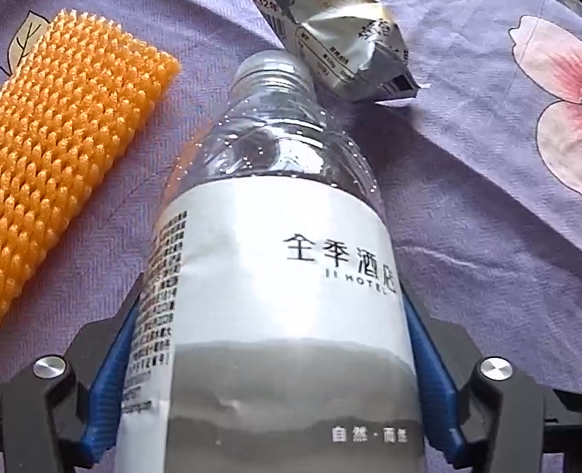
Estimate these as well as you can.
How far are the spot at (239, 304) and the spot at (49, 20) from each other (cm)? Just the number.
22.6
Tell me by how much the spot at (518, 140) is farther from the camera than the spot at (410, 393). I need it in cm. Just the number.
9.9
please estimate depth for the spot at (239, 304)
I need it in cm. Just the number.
8.2
